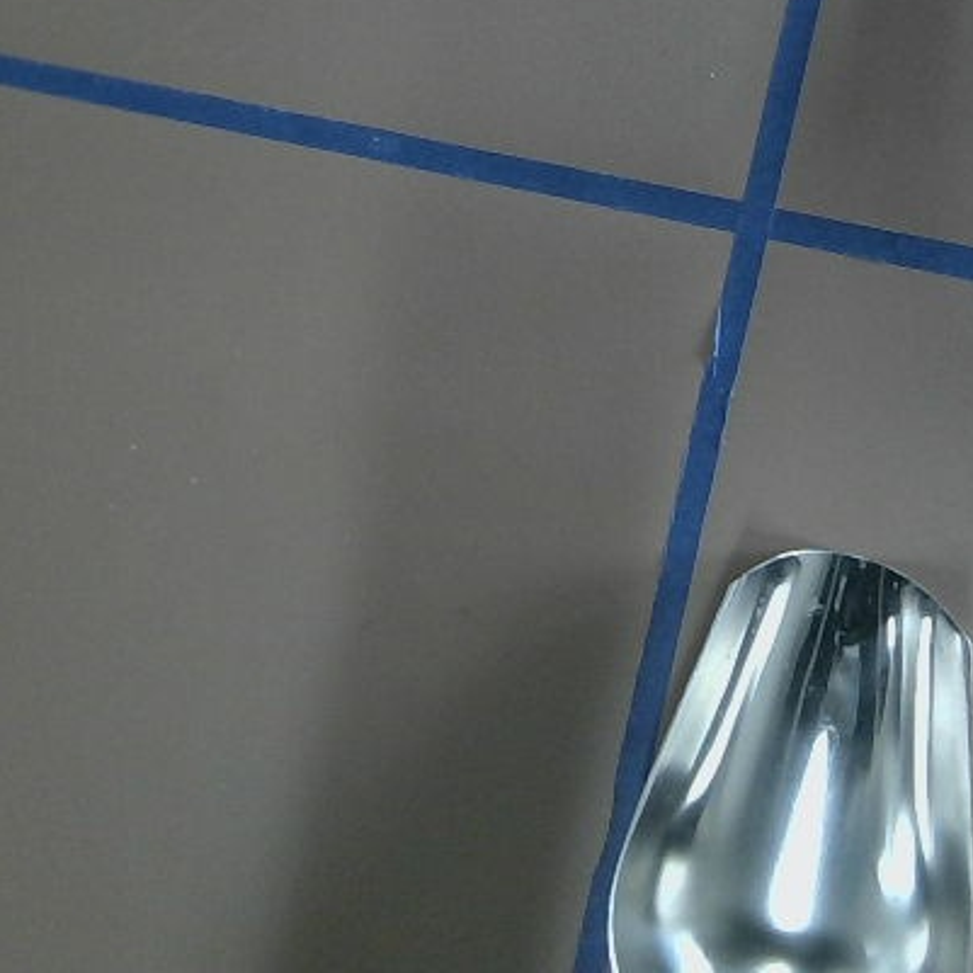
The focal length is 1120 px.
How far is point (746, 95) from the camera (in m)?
0.346
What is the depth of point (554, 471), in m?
0.350
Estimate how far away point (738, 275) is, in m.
0.345
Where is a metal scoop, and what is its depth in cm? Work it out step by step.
Pixel: (801, 828)
Opposite edges: (658, 761), (971, 761)
Apparent size = 971 - 658 = 313 px
Actual size ≈ 8.9 cm
Depth = focal length · actual size / apparent size = 1120 · 8.9 / 313 = 31.8 cm
